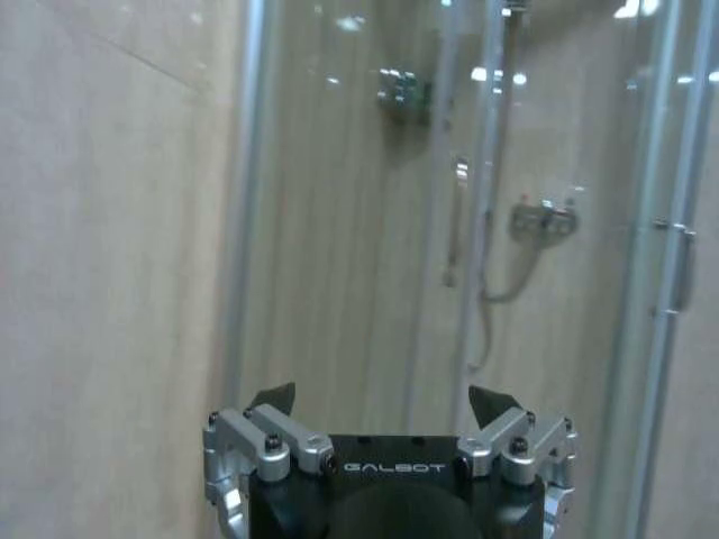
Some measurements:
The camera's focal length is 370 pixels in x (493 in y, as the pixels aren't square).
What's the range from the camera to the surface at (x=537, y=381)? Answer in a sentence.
Its depth is about 1.23 m.

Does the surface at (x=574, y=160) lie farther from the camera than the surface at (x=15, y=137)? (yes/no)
yes

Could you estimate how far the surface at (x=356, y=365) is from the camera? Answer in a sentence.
I'd say 1.33 m.

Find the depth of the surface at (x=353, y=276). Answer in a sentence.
I'd say 1.22 m.

